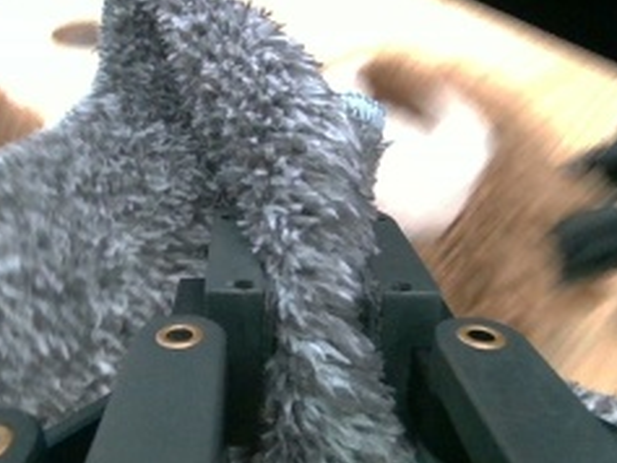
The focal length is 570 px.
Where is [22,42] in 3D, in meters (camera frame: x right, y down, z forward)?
(-0.184, -0.121, 0.353)

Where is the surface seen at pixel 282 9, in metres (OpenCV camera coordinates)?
(-0.020, -0.158, 0.410)

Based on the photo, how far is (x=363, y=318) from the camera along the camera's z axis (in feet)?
0.290

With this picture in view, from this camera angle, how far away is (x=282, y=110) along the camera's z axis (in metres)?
0.103

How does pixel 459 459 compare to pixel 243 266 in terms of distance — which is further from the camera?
pixel 243 266

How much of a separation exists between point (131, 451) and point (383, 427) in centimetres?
3.6

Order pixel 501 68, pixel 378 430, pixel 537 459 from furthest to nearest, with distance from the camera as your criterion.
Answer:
pixel 501 68, pixel 378 430, pixel 537 459

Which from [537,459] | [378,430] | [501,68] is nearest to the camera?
[537,459]

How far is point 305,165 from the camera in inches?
3.80

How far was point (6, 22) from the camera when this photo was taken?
1.205ft

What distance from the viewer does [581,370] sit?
23.9 centimetres

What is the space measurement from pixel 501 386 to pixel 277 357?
0.033 metres

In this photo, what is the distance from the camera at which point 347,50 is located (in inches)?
15.06

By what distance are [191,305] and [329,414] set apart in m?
0.030

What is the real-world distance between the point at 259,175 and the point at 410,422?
0.047 metres

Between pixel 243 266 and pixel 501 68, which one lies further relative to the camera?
pixel 501 68

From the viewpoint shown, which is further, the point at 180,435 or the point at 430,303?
the point at 430,303

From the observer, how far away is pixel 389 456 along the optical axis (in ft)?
0.237

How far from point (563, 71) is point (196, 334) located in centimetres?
38.2

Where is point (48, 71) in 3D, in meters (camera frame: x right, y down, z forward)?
(-0.159, -0.098, 0.337)

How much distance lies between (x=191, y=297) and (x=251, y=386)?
0.019 metres

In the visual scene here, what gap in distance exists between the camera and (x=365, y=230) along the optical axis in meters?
0.096

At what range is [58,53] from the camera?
0.350 m
